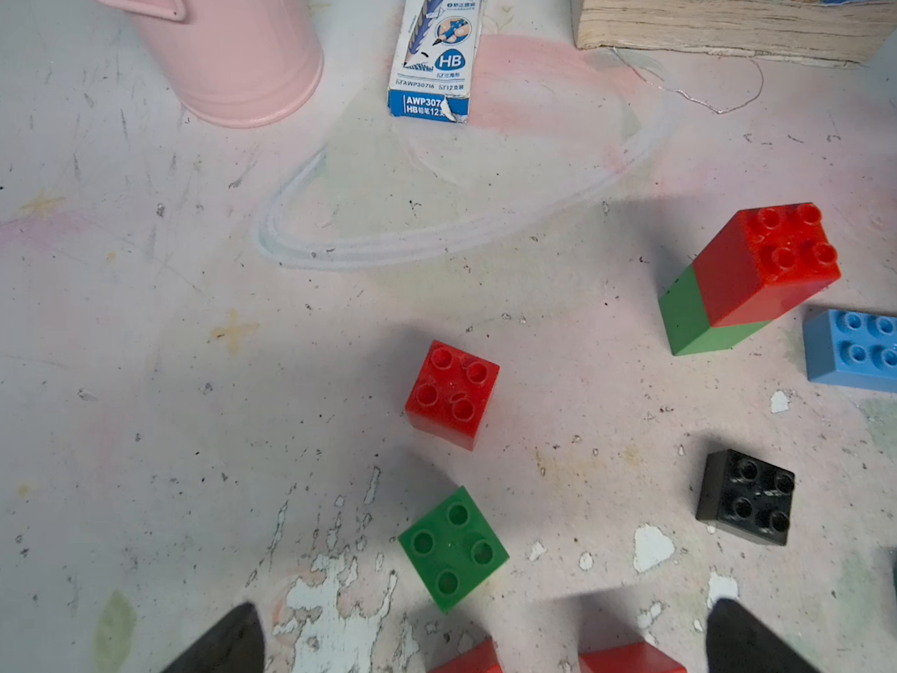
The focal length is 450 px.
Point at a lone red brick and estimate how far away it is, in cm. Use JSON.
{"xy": [452, 394], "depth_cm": 19.0}
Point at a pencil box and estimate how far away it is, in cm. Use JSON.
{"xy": [440, 23], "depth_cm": 28.6}
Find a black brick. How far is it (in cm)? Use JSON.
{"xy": [745, 496], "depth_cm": 20.3}
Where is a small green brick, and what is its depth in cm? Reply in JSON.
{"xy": [452, 548], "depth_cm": 17.4}
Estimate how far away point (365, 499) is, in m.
0.22
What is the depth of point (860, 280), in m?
0.26
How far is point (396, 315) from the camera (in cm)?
24.4
